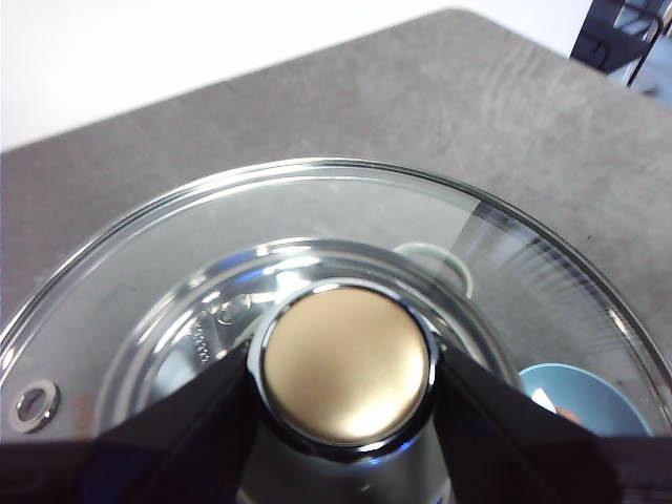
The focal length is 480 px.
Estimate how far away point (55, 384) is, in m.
0.168
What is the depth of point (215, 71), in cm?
72.2
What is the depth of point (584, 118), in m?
0.720
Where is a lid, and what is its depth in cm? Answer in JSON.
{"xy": [175, 286], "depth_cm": 18.6}
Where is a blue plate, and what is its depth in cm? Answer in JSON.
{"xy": [605, 412], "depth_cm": 37.8}
